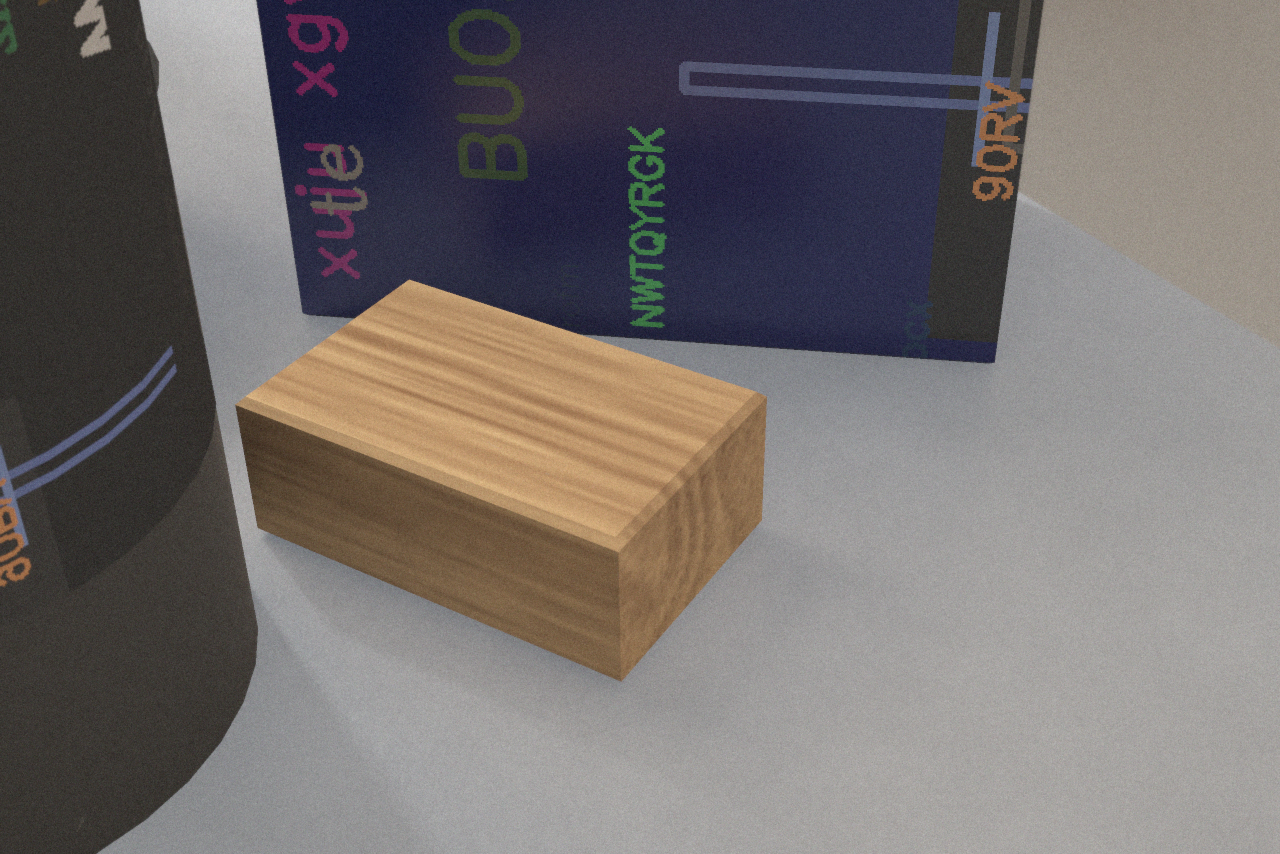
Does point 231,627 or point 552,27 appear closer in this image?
point 231,627

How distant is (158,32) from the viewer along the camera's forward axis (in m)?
0.431

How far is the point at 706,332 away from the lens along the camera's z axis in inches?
12.01

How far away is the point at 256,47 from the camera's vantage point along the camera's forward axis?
42.2 cm

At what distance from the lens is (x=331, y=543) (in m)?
0.254

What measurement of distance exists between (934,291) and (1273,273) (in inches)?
78.11

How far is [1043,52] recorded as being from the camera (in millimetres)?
2699

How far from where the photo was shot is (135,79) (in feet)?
0.607

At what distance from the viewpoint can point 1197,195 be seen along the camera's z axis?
2.294 meters

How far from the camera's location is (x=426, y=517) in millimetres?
238

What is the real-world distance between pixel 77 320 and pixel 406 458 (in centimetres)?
6.5

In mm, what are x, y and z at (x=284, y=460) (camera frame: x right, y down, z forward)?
(-53, 5, 250)

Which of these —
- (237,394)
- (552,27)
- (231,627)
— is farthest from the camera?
(237,394)

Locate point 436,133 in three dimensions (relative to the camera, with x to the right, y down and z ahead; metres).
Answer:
(-0.035, -0.051, 0.290)

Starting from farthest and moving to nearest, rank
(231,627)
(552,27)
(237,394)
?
(237,394)
(552,27)
(231,627)

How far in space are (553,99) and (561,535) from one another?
91 mm

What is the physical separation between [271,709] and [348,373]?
5.2 centimetres

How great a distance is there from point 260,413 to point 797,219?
9.9 centimetres

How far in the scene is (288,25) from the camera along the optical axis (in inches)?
11.10

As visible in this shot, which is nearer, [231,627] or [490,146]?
[231,627]

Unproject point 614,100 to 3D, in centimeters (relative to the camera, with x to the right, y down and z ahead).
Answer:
(-0.4, -5.5, 28.1)

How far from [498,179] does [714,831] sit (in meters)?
0.129
